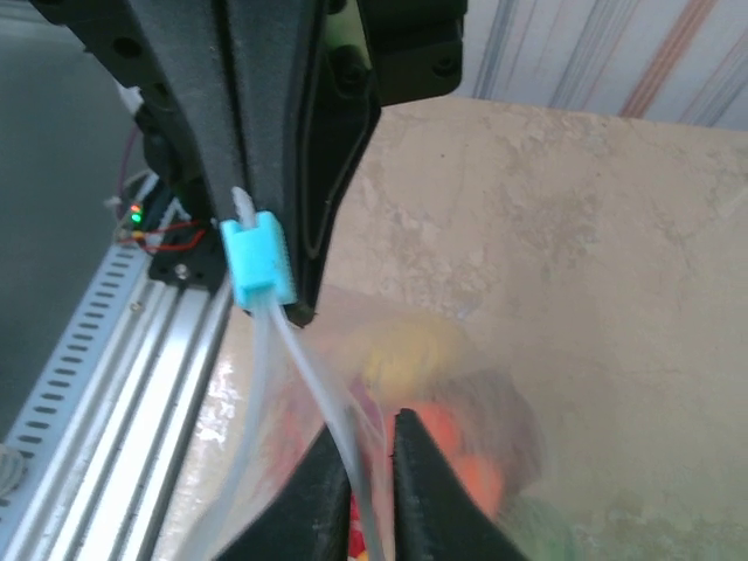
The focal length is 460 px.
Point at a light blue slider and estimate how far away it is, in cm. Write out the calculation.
Pixel: (255, 250)
Endpoints: (229, 267), (288, 255)
Size in the image = sqrt((288 - 229)^2 + (267 - 255)^2) = 60 px
Actual size: about 1.0 cm
Depth = focal length * actual size / size in the image = 460 * 1.0 / 60 = 7.7 cm
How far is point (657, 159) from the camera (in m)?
0.569
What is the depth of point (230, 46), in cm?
8.4
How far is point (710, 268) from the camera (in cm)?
48.1
